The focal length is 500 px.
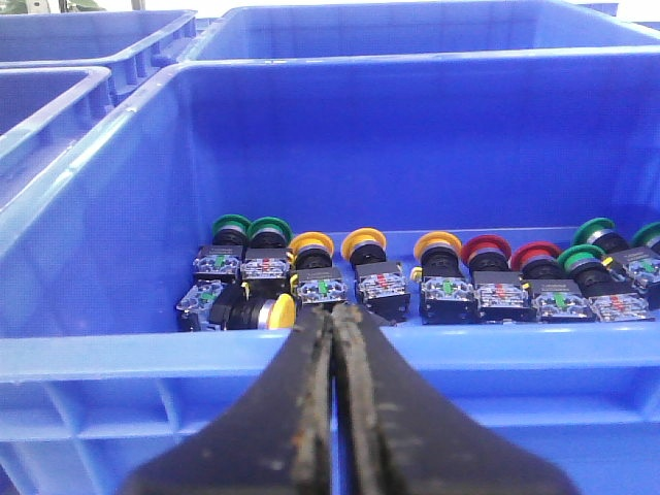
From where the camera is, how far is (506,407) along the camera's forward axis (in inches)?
6.01

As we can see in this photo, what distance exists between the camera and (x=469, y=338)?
138 millimetres

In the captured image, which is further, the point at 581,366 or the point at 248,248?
the point at 248,248

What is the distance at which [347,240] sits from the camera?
1.389ft

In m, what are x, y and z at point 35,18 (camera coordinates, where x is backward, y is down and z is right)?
(-0.675, -0.274, -0.392)

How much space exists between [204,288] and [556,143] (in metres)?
0.315

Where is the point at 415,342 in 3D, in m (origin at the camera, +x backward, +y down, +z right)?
(-0.138, 0.032, 0.023)

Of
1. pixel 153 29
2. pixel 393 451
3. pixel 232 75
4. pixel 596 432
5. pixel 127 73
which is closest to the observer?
pixel 393 451

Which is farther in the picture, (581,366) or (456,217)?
(456,217)

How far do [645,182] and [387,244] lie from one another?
0.233 meters

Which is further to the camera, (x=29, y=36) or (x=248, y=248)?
(x=29, y=36)

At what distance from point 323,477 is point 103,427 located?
111 mm

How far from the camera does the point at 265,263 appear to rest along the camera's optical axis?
392mm

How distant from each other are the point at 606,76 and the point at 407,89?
0.521 ft

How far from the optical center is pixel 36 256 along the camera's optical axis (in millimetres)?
200

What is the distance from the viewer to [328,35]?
687 mm

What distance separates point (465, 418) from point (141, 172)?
28.0 cm

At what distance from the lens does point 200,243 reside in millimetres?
421

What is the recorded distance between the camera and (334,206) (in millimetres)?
466

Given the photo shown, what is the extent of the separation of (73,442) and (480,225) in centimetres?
39.3

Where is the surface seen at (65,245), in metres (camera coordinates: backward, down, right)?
(-0.221, 0.009, -0.115)

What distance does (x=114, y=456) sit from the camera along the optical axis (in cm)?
16.7

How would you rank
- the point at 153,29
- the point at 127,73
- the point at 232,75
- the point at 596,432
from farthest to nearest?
the point at 153,29
the point at 127,73
the point at 232,75
the point at 596,432
